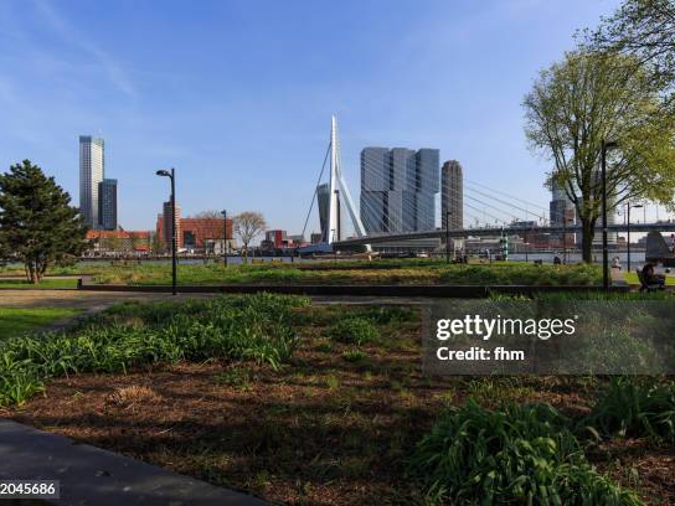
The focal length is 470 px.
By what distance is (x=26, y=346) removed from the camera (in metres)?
6.42

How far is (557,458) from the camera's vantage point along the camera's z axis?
2811 millimetres

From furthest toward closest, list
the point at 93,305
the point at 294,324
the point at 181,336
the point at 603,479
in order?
the point at 93,305 > the point at 294,324 > the point at 181,336 > the point at 603,479

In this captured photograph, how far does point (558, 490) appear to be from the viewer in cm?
253

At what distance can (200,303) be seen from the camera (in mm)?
11523

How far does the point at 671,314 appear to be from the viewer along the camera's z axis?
547 cm

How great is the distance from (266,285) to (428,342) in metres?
17.2

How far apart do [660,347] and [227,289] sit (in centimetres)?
1954

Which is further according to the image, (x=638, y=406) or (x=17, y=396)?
(x=17, y=396)

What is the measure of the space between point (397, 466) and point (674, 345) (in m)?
3.87

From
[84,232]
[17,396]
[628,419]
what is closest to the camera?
[628,419]

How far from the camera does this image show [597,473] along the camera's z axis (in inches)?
110

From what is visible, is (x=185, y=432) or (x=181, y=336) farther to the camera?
(x=181, y=336)

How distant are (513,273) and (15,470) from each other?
69.6 ft

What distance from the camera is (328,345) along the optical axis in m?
6.81

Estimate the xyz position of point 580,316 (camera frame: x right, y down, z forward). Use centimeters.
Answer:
(294, 77, 554)

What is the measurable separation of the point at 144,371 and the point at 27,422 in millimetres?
1670

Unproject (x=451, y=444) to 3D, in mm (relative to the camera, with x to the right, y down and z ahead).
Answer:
(759, 1280, 3084)

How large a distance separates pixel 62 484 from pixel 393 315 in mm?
6787

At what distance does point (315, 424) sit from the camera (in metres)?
3.90

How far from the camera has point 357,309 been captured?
1073 cm

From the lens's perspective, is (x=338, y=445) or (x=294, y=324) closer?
(x=338, y=445)

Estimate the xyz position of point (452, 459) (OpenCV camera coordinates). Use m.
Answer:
(0.70, 1.27, 2.83)
